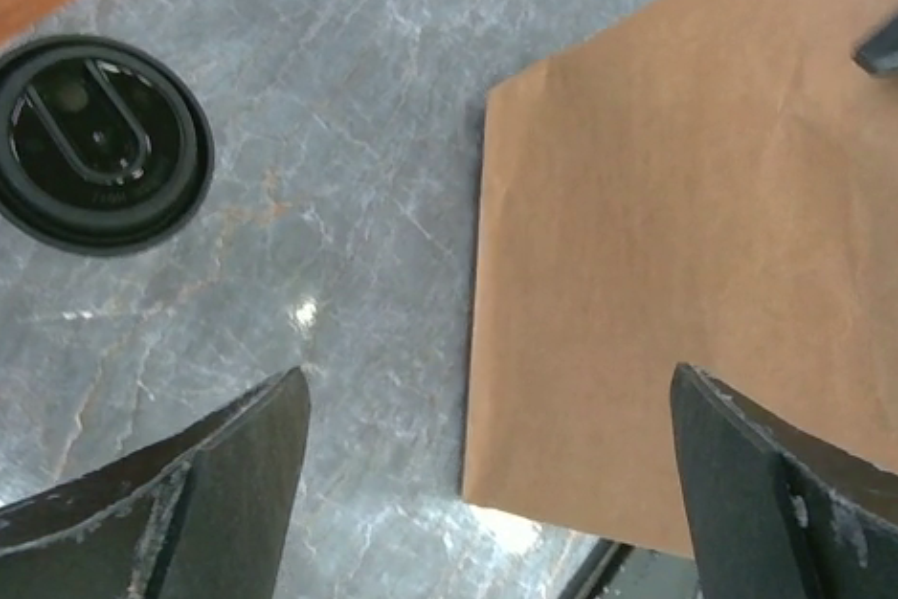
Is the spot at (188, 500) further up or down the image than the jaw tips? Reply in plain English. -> The spot at (188, 500) is further down in the image.
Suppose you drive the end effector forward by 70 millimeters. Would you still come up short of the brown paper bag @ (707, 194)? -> yes
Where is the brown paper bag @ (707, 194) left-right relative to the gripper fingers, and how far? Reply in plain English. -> In the left-right direction, the brown paper bag @ (707, 194) is displaced from the claw by 8.7 centimeters right.
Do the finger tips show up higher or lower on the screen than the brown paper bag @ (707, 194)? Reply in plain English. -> In the image, the finger tips appear lower than the brown paper bag @ (707, 194).
